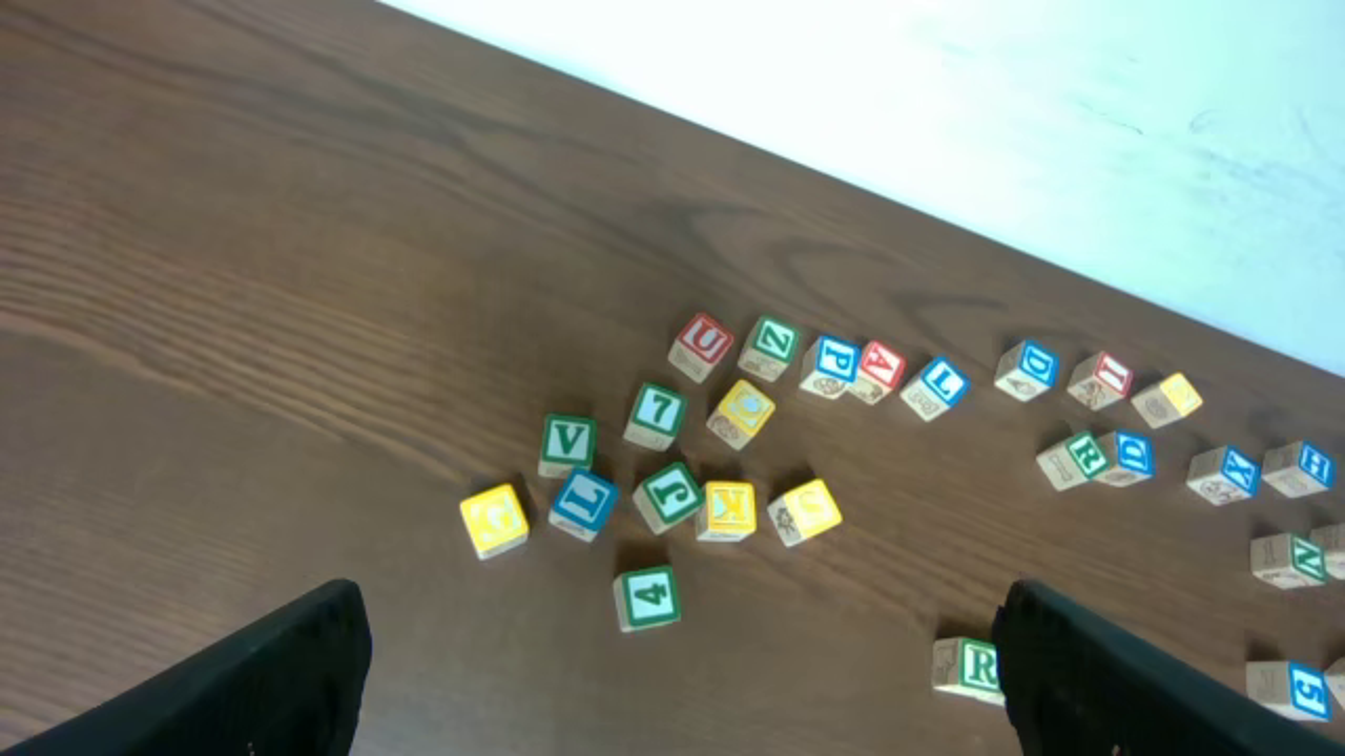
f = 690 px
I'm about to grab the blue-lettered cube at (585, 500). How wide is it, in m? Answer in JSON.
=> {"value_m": 0.030}
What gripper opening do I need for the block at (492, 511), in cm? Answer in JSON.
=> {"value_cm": 3.0}
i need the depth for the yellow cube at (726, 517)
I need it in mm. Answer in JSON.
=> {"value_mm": 411}
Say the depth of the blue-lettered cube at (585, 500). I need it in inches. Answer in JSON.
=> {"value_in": 15.6}
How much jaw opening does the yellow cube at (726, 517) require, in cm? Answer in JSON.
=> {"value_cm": 3.2}
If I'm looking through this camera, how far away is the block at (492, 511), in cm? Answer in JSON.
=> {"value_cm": 38.1}
